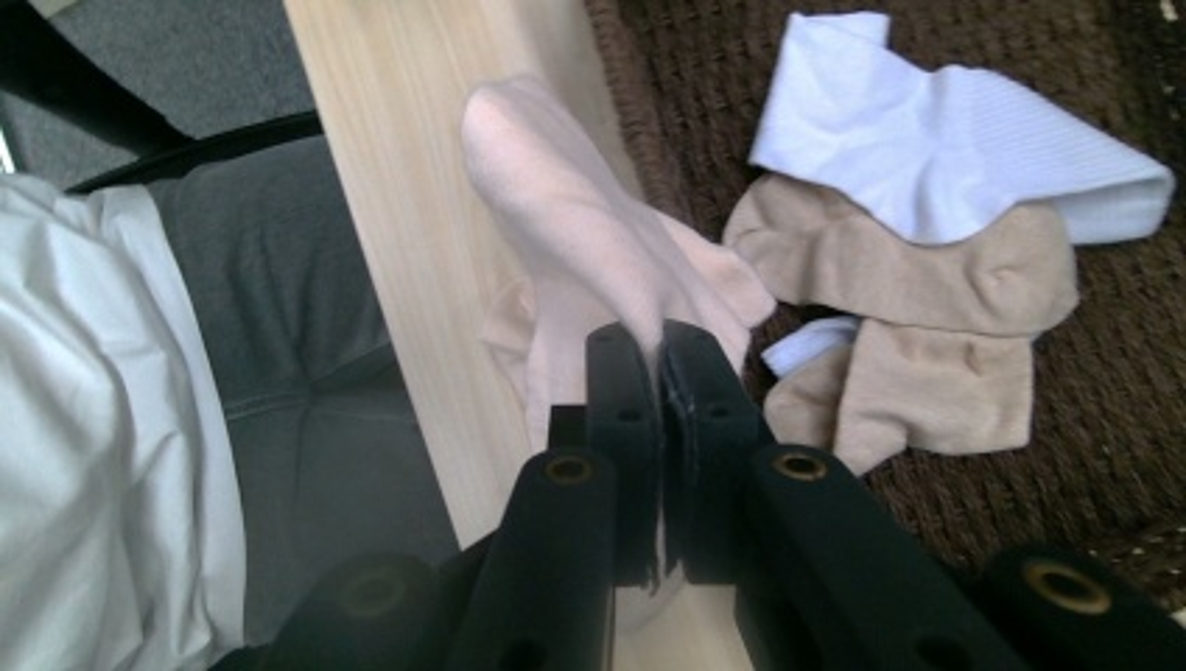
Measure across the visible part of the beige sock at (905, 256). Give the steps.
Physical span ≈ 15.3 cm
Edge pixels: (725, 236), (1072, 276)
Span in pixels = √((1072 - 725)² + (276 - 236)²) = 349 px
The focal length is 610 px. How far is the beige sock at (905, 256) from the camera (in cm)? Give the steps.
Distance = focal length · physical span / span in pixels = 610 · 15.3 / 349 = 26.7 cm
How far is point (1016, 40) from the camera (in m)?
0.299
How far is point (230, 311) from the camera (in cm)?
42.2
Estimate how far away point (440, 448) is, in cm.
33.6
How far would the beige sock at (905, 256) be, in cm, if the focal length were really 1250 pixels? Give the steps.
Distance = focal length · physical span / span in pixels = 1250 · 15.3 / 349 = 54.8 cm
